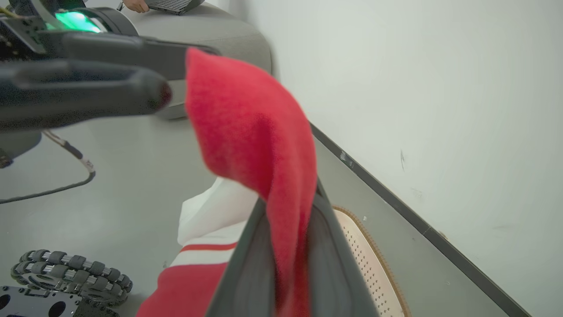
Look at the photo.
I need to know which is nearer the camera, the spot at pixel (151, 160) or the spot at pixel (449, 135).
The spot at pixel (449, 135)
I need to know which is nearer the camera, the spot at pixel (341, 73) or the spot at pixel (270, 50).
The spot at pixel (341, 73)
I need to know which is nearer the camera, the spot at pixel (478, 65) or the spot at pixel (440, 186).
The spot at pixel (478, 65)
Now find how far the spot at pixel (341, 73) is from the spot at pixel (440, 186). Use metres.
Approximately 0.441 metres
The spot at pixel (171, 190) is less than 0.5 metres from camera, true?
No
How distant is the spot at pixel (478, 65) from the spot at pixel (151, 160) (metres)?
Approximately 0.953 metres
